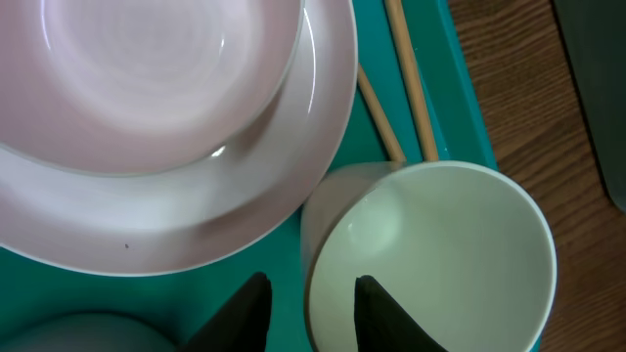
**Quick one: depth of the spot at pixel (x=254, y=198)?
[A] 354 mm [B] 233 mm [C] 154 mm [D] 538 mm**
C

**From where the camera is, is the spot at pixel (x=317, y=120) the more distant one compared to the spot at pixel (x=506, y=277)?
[A] No [B] Yes**
B

**How far does the camera sit from the spot at pixel (x=538, y=168)?
[A] 265 mm [B] 187 mm**
B

**Estimate the true distance between the spot at pixel (x=47, y=172) and the spot at pixel (x=433, y=82).
[A] 188 mm [B] 91 mm**
A

**Camera distance of the spot at pixel (x=424, y=309)?
[A] 556 mm [B] 62 mm [C] 129 mm [D] 268 mm**
C

**Not the pixel distance, the real one: how far is the spot at pixel (x=538, y=168) from the spot at pixel (x=254, y=198)?
[A] 166 mm [B] 109 mm [C] 47 mm [D] 72 mm**
A

**The spot at pixel (x=433, y=82) is how far from the camera?
[A] 324 mm [B] 164 mm**
B

